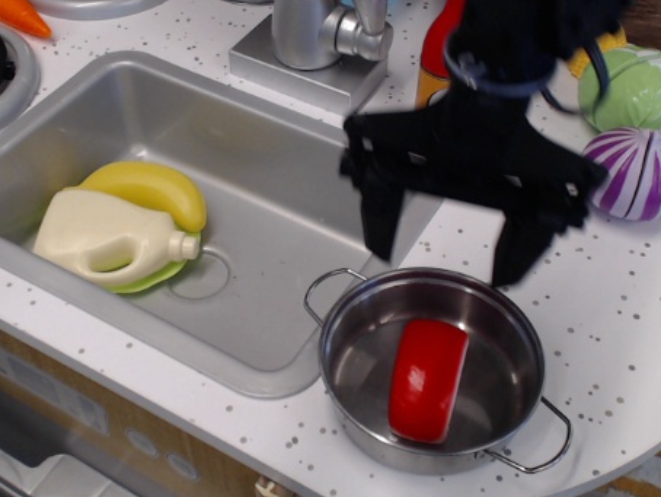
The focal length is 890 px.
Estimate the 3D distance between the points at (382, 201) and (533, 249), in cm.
6.4
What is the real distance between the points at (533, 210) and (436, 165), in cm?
4.3
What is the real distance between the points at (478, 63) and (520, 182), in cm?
7.1
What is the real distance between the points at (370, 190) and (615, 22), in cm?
11.1
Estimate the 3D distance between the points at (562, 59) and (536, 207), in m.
0.07
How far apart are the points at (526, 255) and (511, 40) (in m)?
0.10
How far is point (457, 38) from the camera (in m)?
0.31
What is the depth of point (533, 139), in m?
0.35
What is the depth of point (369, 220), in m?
0.36
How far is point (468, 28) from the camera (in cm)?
30.2
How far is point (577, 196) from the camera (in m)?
0.35
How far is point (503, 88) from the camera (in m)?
0.30
